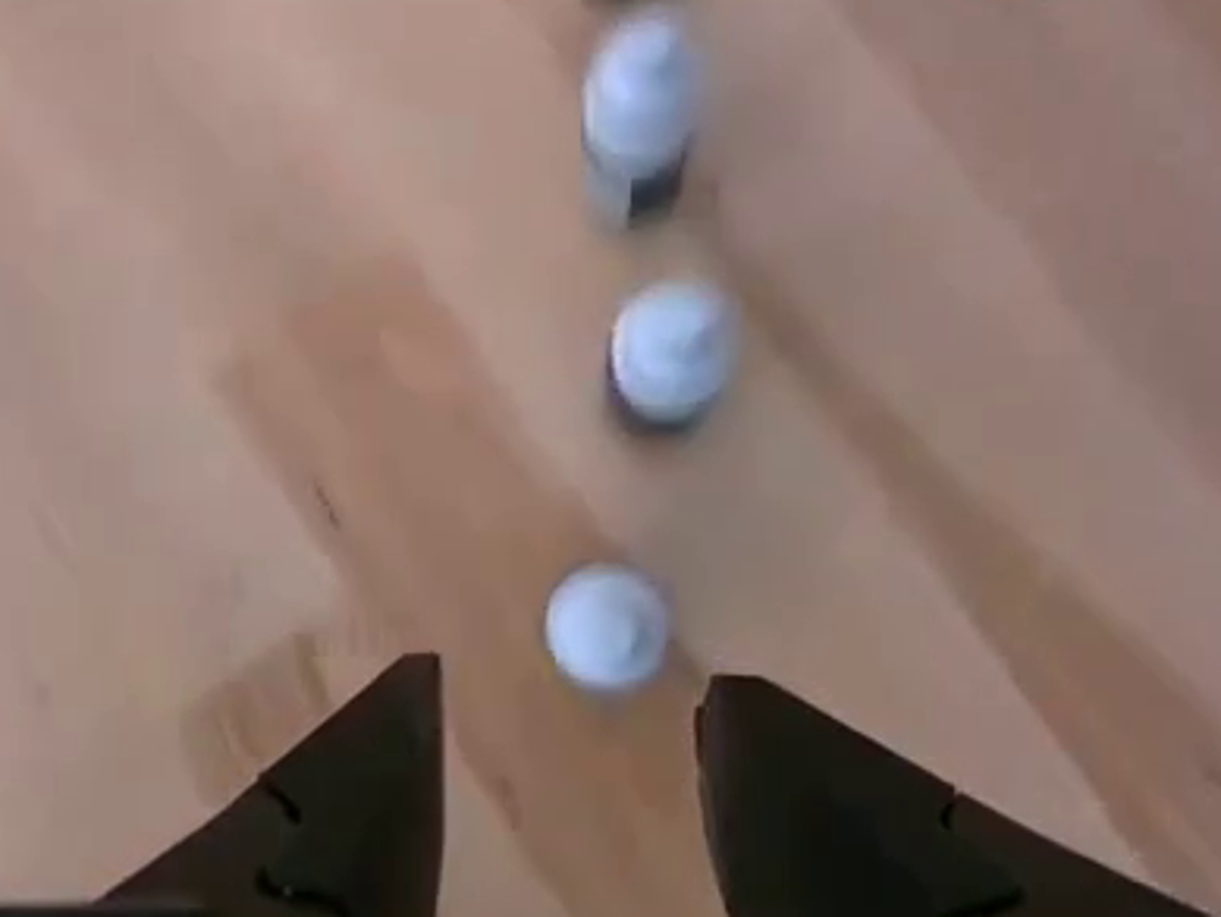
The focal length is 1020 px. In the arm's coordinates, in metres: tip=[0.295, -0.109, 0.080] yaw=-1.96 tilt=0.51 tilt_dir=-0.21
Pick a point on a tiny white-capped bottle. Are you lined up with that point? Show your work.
Tiny white-capped bottle: pixel (610, 613)
Where the gripper would land: (586, 699)
Error right in the image ≈ 0.003 m
Error up in the image ≈ 0.012 m
Image right, in the arm's axes = (cos(yaw), sin(yaw)) = (cos(-1.96), sin(-1.96)) = (-0.379, -0.925)
Image up, in the arm's axes = (-sin(yaw), cos(yaw)) = (0.925, -0.379)
Move = error right × image right + error up × image up = 0.003 × (-0.379, -0.925) + 0.012 × (0.925, -0.379) = (0.010, -0.007) m
Target = tip + move = (0.295, -0.109) + (0.010, -0.007) = (0.305, -0.116) m
Length of the move = √(0.010² + (-0.007)²) = 0.012 m
Lined up (within 0.02 m)? 0.012 < 0.02, so yes
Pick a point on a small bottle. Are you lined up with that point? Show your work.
Small bottle: pixel (645, 80)
Where the gripper would land: (586, 699)
Error right in the image ≈ 0.010 m
Error up in the image ≈ 0.087 m
Image right, in the arm's axes = (cos(yaw), sin(yaw)) = (cos(-1.96), sin(-1.96)) = (-0.379, -0.925)
Image up, in the arm's axes = (-sin(yaw), cos(yaw)) = (0.925, -0.379)
Move = error right × image right + error up × image up = 0.010 × (-0.379, -0.925) + 0.087 × (0.925, -0.379) = (0.077, -0.042) m
Target = tip + move = (0.295, -0.109) + (0.077, -0.042) = (0.372, -0.151) m
Length of the move = √(0.077² + (-0.042)²) = 0.088 m
Lined up (within 0.02 m)? 0.088 ≥ 0.02, so no
